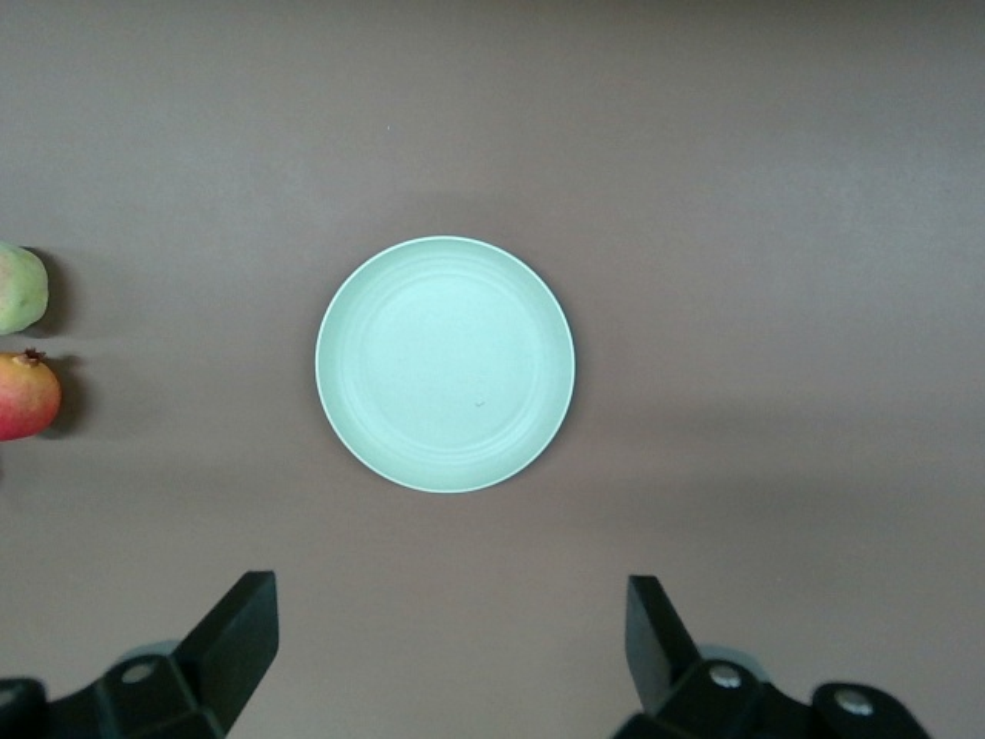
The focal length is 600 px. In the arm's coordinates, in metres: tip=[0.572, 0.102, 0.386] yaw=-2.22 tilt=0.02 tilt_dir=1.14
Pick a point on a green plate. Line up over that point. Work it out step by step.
Green plate: at (444, 364)
Spot straight below the gripper: (488, 387)
Offset right in the image ≈ -0.040 m
Offset up in the image ≈ 0.023 m
Image right, in the arm's axes = (cos(yaw), sin(yaw)) = (cos(-2.22), sin(-2.22)) = (-0.605, -0.797)
Image up, in the arm's axes = (-sin(yaw), cos(yaw)) = (0.797, -0.605)
Move = offset right · image right + offset up · image up = -0.040 · (-0.605, -0.797) + 0.023 · (0.797, -0.605) = (0.043, 0.018) m
New position = tip + move = (0.572, 0.102) + (0.043, 0.018) = (0.615, 0.120) m
Distance to move = √(0.043² + 0.018²) = 0.047 m
Already lined up (within 0.02 m)? 0.047 ≥ 0.02, so no
